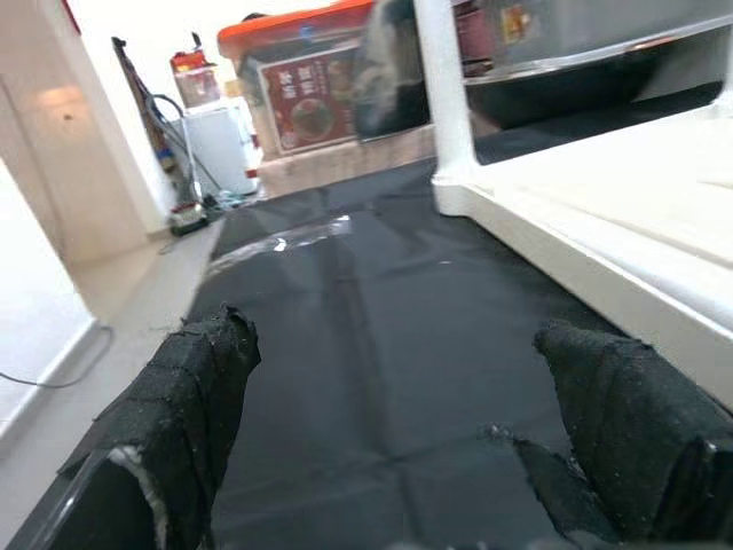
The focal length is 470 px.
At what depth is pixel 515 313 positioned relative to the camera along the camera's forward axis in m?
0.296

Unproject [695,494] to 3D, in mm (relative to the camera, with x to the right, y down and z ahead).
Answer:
(42, 29, 61)

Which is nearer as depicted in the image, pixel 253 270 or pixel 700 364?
pixel 700 364

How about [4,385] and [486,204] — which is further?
[4,385]

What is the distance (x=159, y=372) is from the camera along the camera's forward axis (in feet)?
0.241

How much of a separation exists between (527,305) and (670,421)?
0.799 feet

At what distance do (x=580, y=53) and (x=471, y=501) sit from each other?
0.678 meters

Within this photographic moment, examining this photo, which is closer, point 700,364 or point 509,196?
point 700,364

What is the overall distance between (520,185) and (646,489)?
411mm

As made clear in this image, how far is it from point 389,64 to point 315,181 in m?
0.291

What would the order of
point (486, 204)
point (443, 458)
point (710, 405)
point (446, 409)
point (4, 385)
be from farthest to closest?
point (4, 385)
point (486, 204)
point (446, 409)
point (443, 458)
point (710, 405)

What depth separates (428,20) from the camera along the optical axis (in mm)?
421

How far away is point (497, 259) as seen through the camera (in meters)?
0.366

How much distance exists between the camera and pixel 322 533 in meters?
0.188

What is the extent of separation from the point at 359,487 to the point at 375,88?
91.5 centimetres

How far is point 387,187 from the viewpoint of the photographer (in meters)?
0.610

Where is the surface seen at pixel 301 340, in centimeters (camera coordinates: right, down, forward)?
(-4.8, 4.6, 32.0)

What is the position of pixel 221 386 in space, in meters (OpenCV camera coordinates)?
(-0.028, 0.021, 0.085)

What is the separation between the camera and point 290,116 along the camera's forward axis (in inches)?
39.54

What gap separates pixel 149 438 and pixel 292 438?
189 mm

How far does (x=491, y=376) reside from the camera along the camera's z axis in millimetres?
249

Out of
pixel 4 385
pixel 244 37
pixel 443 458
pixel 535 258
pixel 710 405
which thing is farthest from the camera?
pixel 4 385

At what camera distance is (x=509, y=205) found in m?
0.379
